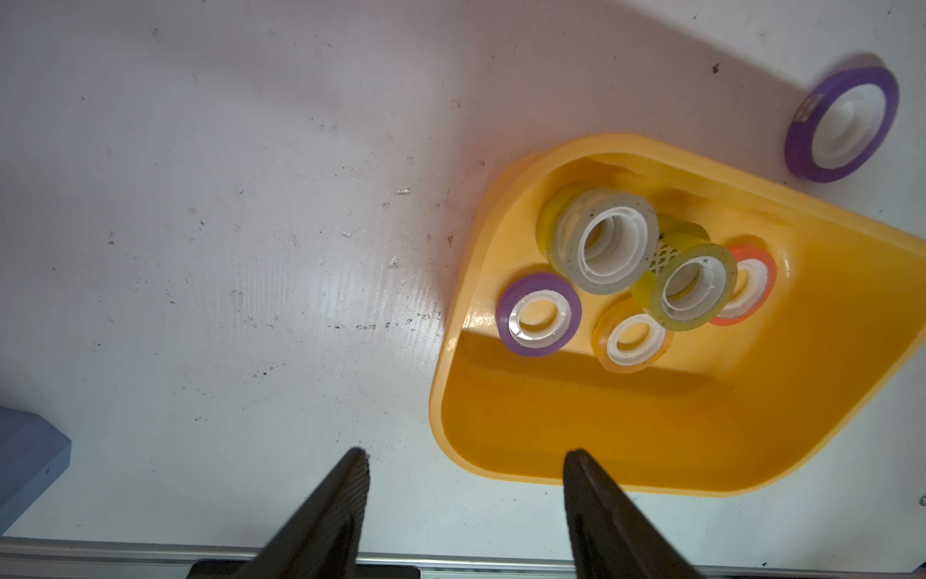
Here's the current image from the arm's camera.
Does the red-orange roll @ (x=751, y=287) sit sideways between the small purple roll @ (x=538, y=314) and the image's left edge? no
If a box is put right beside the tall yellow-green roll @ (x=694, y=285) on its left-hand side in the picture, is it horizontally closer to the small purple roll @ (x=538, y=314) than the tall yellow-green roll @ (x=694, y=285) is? yes
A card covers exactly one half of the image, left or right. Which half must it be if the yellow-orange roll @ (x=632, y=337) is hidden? right
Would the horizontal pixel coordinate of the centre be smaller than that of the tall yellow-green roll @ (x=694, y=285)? yes
